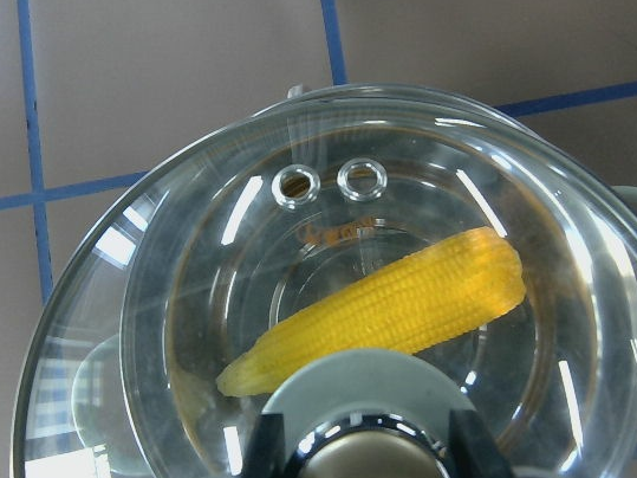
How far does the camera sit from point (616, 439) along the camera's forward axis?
0.744 ft

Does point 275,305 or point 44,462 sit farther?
point 275,305

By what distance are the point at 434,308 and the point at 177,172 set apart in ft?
0.480

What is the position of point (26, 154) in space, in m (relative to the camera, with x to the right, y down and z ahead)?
(-0.227, -0.066, 0.429)

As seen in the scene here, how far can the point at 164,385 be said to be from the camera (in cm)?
25.6

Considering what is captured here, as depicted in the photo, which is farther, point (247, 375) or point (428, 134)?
point (247, 375)

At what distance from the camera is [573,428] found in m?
0.243

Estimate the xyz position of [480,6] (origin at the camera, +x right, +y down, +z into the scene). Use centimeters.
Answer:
(11.6, -16.7, 38.9)

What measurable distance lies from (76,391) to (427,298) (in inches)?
6.64

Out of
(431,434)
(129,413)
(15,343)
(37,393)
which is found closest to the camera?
(431,434)

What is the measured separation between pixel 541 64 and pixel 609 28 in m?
0.052

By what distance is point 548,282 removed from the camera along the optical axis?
248 mm

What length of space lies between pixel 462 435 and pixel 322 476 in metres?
0.038

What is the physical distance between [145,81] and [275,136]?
0.242 metres

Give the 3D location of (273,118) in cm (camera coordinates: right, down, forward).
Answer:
(-1.8, -4.8, 21.7)

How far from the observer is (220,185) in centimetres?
23.5

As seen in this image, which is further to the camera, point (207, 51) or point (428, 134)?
point (207, 51)

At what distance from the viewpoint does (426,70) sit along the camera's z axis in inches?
15.38

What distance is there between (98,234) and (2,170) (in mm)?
273

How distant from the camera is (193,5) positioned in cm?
42.1

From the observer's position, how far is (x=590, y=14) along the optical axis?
0.378 metres

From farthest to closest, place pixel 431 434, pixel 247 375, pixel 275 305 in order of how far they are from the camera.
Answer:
1. pixel 275 305
2. pixel 247 375
3. pixel 431 434

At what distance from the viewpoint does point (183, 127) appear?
0.412 metres
